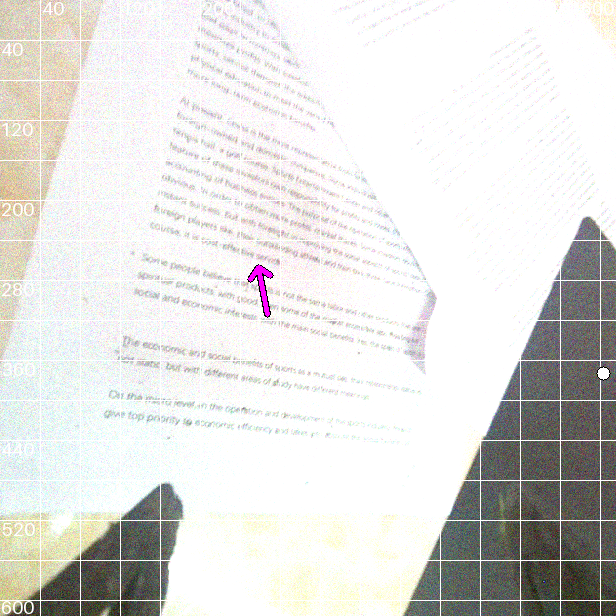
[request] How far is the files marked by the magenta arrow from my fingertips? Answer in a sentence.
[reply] The gap between the jaw tips and the files marked by the magenta arrow is about 97mm.
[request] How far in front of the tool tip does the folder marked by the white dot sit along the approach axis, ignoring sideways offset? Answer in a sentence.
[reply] The folder marked by the white dot lies ahead of the gripper tips, along the gripper axis, by 138mm.
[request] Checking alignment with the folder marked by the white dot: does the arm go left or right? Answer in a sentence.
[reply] To grasp the folder marked by the white dot, the jaws have to slide right.
